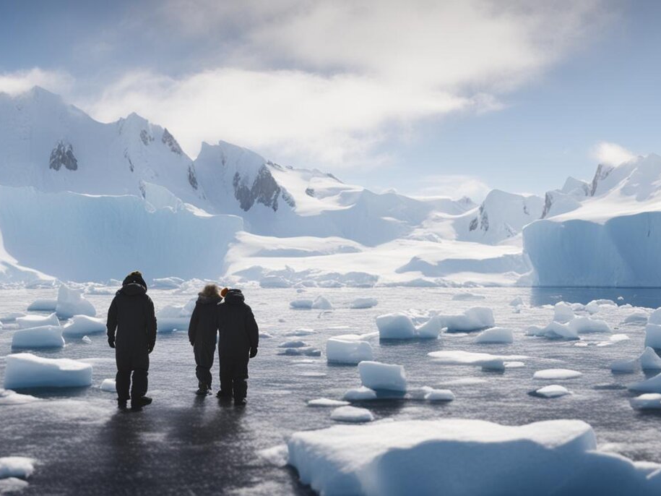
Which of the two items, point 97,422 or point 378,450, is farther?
point 97,422

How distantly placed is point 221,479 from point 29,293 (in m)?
44.8

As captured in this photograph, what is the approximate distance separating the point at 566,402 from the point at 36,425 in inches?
247

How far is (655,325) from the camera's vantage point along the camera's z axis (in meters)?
15.4

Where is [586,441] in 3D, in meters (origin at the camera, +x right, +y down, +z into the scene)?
(1.91, 1.44, 5.23)

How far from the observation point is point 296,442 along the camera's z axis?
5.74 meters

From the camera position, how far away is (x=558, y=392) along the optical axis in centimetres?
944

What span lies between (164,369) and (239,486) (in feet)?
23.6

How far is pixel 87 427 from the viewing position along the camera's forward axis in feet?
23.2

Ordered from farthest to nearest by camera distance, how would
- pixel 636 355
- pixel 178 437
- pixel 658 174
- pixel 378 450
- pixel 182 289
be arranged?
pixel 658 174, pixel 182 289, pixel 636 355, pixel 178 437, pixel 378 450

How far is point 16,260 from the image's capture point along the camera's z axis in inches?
2327

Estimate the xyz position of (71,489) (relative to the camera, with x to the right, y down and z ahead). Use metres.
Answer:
(-1.87, 1.74, 5.04)

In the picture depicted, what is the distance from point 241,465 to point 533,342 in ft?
42.1

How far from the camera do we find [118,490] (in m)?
4.98

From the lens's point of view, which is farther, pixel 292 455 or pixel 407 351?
pixel 407 351

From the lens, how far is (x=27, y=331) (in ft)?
50.7

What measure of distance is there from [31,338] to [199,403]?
8.48m

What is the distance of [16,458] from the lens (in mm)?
5633

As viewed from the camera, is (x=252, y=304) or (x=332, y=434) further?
(x=252, y=304)

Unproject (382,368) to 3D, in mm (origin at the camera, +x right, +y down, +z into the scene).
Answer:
(719, 1665, 9693)

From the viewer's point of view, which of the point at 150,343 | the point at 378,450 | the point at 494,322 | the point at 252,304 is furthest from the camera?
the point at 252,304

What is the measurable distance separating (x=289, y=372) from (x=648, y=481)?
7528mm

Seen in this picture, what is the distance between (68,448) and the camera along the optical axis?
6.23 metres
